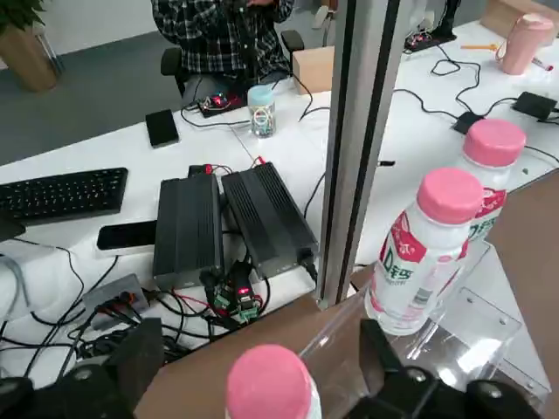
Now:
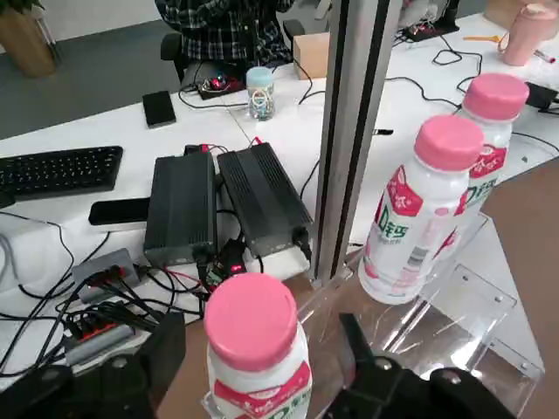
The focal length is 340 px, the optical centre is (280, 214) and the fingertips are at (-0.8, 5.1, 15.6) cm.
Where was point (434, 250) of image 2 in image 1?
[438, 290]
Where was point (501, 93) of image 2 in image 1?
[499, 143]
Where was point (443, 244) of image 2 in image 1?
[447, 283]
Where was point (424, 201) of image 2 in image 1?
[427, 249]
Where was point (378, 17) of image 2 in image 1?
[378, 71]
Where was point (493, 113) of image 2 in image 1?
[492, 160]
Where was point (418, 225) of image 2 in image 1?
[422, 270]
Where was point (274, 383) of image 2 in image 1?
out of view
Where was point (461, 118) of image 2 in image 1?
[461, 167]
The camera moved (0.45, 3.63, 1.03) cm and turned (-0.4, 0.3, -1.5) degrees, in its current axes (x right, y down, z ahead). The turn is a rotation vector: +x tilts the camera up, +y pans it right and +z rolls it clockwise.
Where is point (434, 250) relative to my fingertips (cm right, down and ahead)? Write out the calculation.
In image 1: (438, 290)
Lens distortion: small
With the camera's turn undone = (438, 290) rotated by (0.4, -0.3, 1.5) degrees = (434, 291)
Parallax in y = 291 - 250 = 41 px
Pixels from centre = 291 - 214 = 77 px
Depth = (focal length × move down - pixels from centre × move ahead) / parallax = (340 × 3.63 - 77 × 1.03) / 41 = (1234.2 - 79.31) / 41 = 1154.89 / 41 = 28.2 cm
Right of the camera = (x - centre x) × depth / focal length = (434 - 280) × 28.2 / 340 = 12.8 cm
Down from the camera = (y - centre y) × depth / focal length = (250 - 214) × 28.2 / 340 = 3.0 cm
From the fingertips = (right, down, depth) - fingertips = (12.8, 3.0, 28.2) - (-0.8, 5.1, 15.6) = (13.6, -2.1, 12.6) cm
Would the fingertips close on that exact spot? no
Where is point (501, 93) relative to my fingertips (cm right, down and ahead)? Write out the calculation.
In image 1: (499, 143)
Lens distortion: small
With the camera's turn undone = (499, 143) rotated by (0.4, -0.3, 1.5) degrees = (499, 146)
Parallax in y = 146 - 93 = 53 px
Pixels from centre = 146 - 214 = -68 px
Depth = (focal length × move down - pixels from centre × move ahead) / parallax = (340 × 3.63 - (-68) × 1.03) / 53 = (1234.2 - (-70.04)) / 53 = 1304.24 / 53 = 24.6 cm
Right of the camera ≈ 16.2 cm
Down from the camera ≈ -8.8 cm
From the fingertips = (right, down, depth) - fingertips = (16.2, -8.8, 24.6) - (-0.8, 5.1, 15.6) = (17.0, -13.9, 9.0) cm
Would the fingertips close on that exact spot? no
